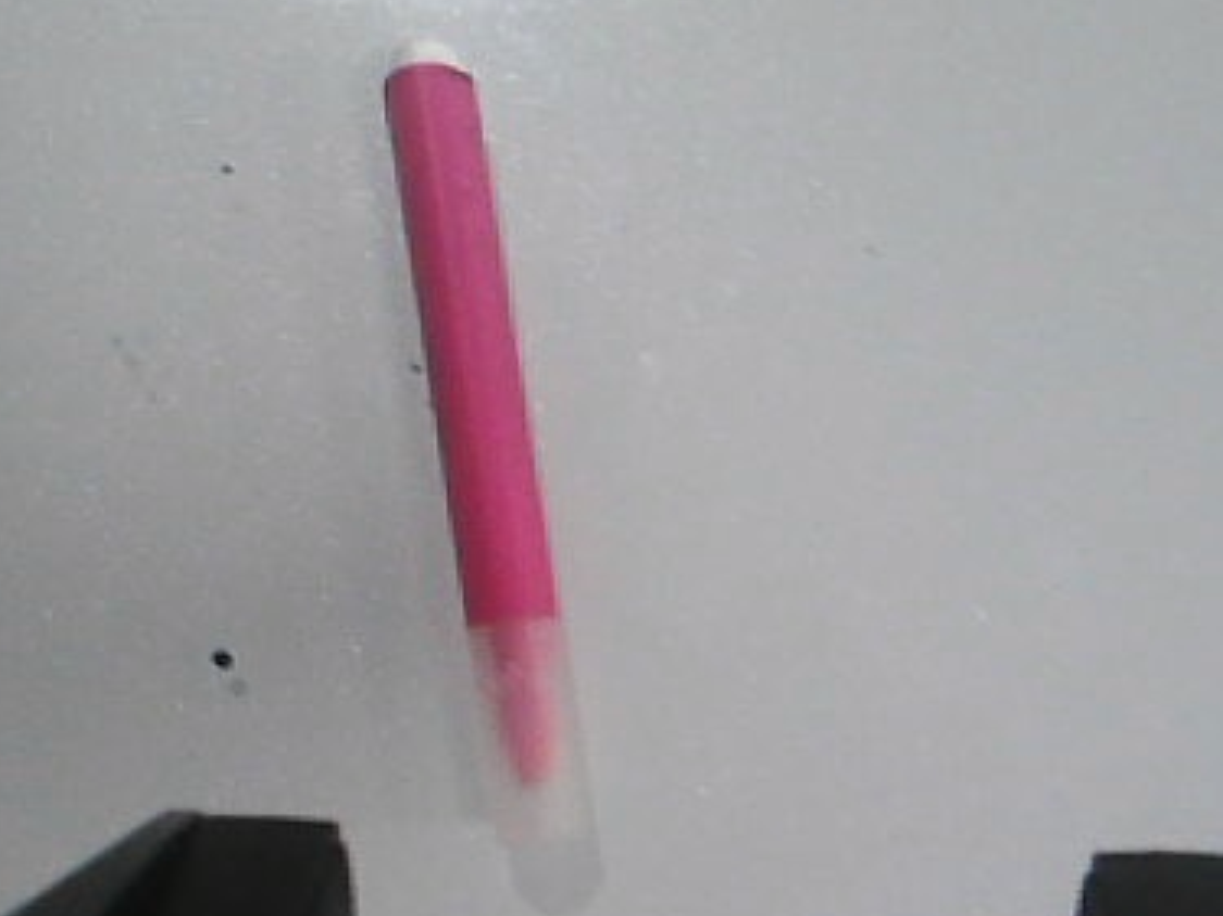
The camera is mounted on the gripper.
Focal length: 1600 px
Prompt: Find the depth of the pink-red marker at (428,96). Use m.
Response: 0.273 meters

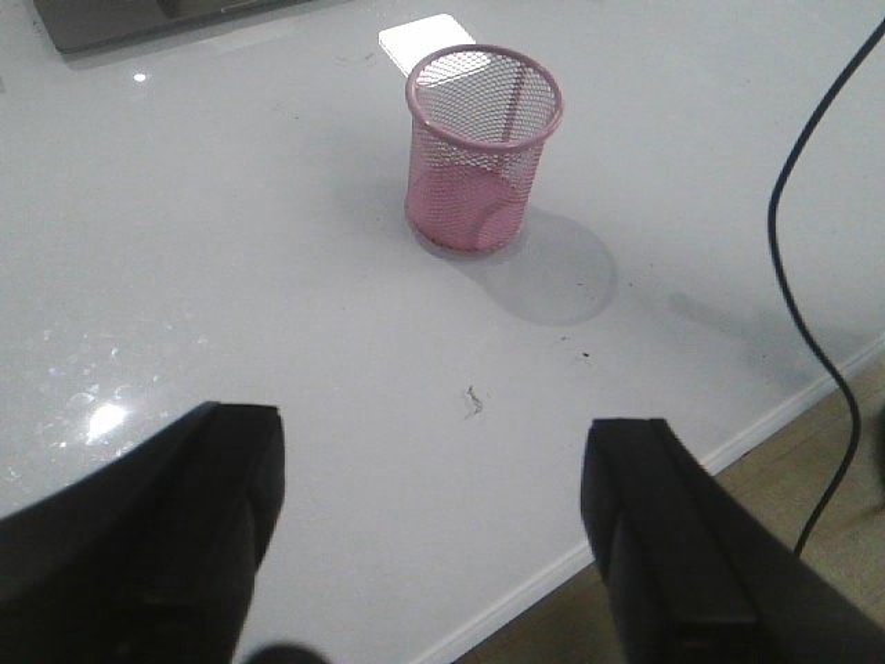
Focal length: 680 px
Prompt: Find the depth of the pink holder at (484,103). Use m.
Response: 0.429 meters

